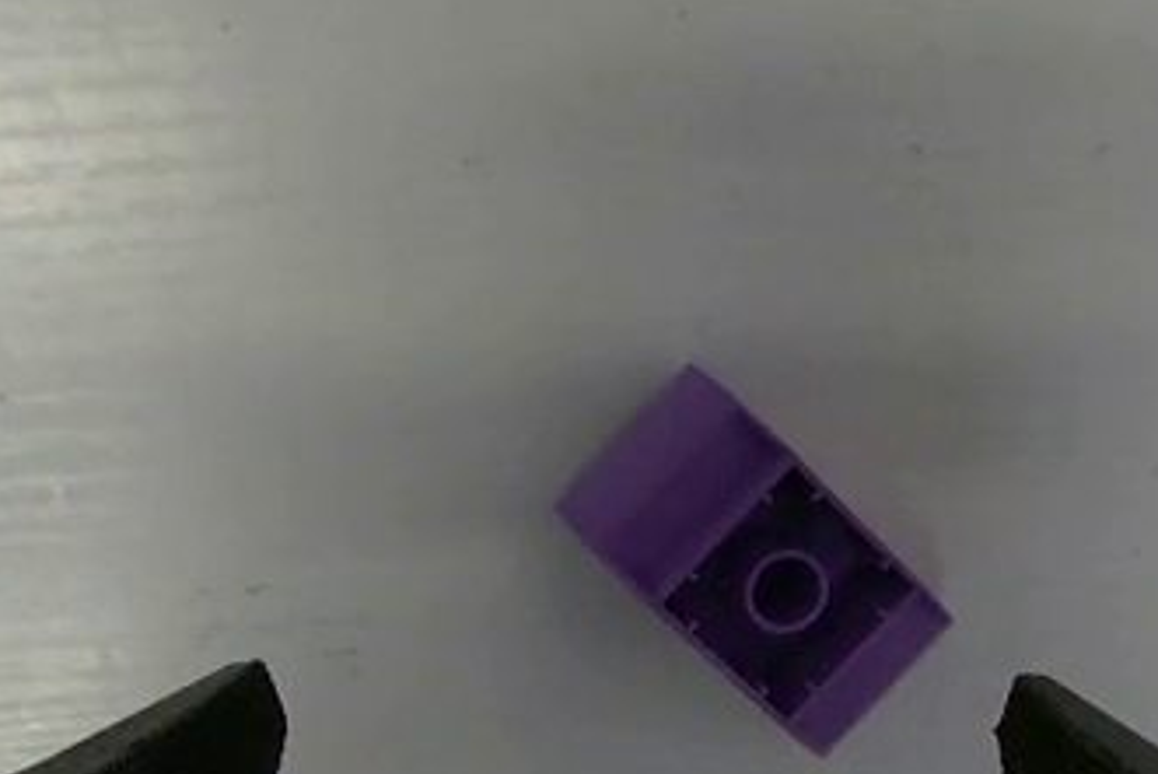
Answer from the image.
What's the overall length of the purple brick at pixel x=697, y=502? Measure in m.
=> That's around 0.057 m.
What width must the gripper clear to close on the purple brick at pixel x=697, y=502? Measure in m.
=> The purple brick at pixel x=697, y=502: about 0.030 m.
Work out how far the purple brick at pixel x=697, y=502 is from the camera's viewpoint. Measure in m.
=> The depth is 0.198 m.
